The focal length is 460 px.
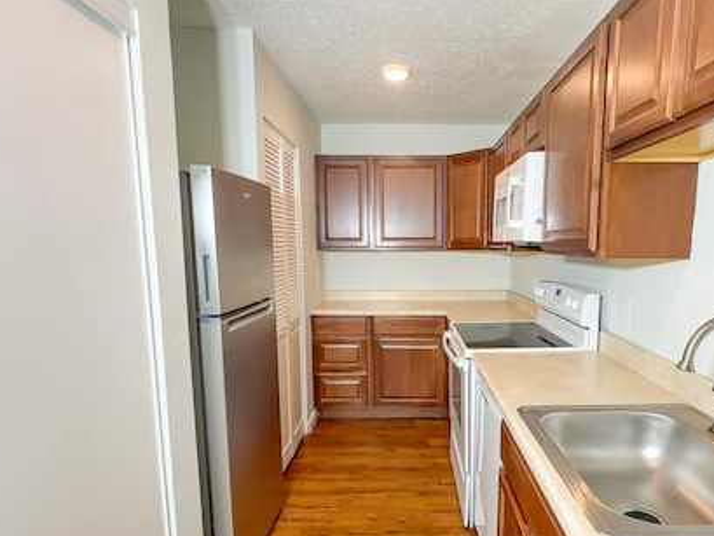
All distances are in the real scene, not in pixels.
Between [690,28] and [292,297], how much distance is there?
2.53 m

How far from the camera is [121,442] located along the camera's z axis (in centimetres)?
126

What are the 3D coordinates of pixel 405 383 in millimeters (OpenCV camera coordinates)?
(411, 921, 3518)

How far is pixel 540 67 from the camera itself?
254 cm

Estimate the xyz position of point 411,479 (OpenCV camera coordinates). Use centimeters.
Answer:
(34, 128, 263)

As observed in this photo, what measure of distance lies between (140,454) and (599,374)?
62.4 inches

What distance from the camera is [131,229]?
1.35 m

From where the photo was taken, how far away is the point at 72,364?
110 cm

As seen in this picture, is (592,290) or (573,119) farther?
(592,290)

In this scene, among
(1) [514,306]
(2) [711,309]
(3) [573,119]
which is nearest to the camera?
(2) [711,309]

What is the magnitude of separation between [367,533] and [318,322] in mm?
1647

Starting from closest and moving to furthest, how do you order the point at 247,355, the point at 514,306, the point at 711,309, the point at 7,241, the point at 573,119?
the point at 7,241 < the point at 711,309 < the point at 573,119 < the point at 247,355 < the point at 514,306

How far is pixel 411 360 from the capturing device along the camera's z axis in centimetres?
350

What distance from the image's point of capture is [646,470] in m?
1.18

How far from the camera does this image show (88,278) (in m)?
1.17

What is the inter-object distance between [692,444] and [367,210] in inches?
114

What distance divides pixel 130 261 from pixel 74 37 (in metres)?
0.52

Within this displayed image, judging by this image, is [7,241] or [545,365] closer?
[7,241]

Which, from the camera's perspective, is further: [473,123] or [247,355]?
[473,123]

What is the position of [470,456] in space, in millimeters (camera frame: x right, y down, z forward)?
(553, 905, 2057)

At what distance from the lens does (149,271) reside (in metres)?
1.41

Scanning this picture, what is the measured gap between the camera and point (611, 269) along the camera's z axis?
1.97 m

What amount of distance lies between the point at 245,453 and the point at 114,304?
3.14 ft
